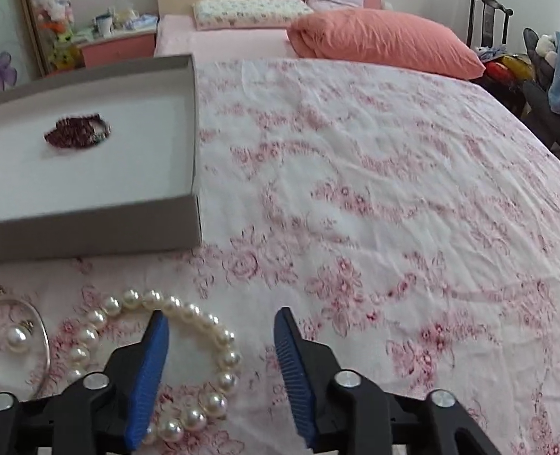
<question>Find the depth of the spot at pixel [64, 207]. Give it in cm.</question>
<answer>16.7 cm from the camera.</answer>
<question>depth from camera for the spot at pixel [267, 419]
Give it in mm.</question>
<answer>About 107 mm from the camera.</answer>
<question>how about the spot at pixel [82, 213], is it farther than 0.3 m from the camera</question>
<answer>No</answer>
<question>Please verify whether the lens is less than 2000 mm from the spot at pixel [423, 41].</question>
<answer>Yes</answer>
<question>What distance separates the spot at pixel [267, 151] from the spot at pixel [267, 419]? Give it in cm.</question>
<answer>I'd say 16.7 cm.</answer>
